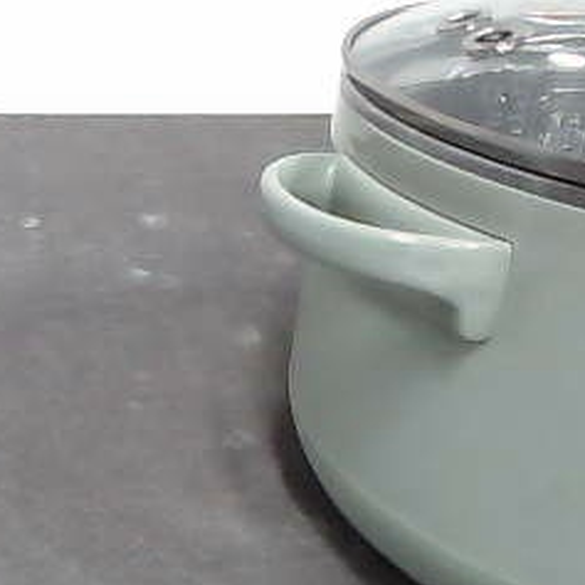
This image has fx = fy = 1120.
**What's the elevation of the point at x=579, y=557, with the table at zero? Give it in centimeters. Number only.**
5.0

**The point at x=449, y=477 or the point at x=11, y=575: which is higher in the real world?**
point at x=449, y=477

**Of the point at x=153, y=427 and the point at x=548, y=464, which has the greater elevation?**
point at x=548, y=464

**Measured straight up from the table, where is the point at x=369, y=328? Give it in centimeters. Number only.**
8.3

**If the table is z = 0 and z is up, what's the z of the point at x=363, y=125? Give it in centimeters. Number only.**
12.8

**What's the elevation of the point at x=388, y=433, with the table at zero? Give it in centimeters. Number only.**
5.7

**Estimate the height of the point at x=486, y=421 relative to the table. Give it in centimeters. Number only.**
7.5

